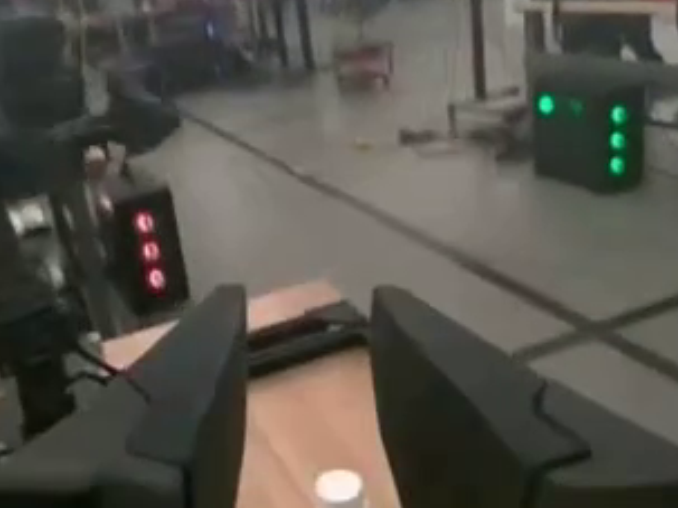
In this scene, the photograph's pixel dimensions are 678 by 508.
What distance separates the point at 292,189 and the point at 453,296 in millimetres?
1523

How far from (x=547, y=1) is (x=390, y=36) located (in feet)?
5.203

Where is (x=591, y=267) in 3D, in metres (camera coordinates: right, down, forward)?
(0.922, 0.043, 2.860)

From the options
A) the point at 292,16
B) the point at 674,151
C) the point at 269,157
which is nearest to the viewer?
the point at 674,151

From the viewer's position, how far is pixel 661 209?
329.6 centimetres

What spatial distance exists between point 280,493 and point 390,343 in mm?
602

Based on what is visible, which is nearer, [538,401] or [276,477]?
[538,401]

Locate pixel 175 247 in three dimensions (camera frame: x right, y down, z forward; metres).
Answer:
(-0.658, -0.027, 2.836)

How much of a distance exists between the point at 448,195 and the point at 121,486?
368.7 centimetres

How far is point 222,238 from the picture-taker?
11.401 ft

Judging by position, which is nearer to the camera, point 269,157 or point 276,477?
point 276,477

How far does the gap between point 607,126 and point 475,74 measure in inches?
57.67

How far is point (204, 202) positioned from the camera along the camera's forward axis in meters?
3.978

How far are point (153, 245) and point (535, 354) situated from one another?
1.444 m

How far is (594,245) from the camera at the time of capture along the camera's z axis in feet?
9.973

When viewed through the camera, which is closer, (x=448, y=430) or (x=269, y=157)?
(x=448, y=430)

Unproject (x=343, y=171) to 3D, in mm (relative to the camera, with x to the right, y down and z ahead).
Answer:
(10, -481, 4200)

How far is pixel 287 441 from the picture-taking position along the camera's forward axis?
28.61 inches

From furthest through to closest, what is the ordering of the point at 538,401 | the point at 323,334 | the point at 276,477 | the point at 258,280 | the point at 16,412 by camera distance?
the point at 258,280 > the point at 323,334 > the point at 16,412 > the point at 276,477 > the point at 538,401

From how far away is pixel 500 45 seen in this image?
4513 millimetres

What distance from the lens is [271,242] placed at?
3.353 metres

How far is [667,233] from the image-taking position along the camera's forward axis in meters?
3.062

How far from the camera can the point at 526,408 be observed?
7.1 centimetres
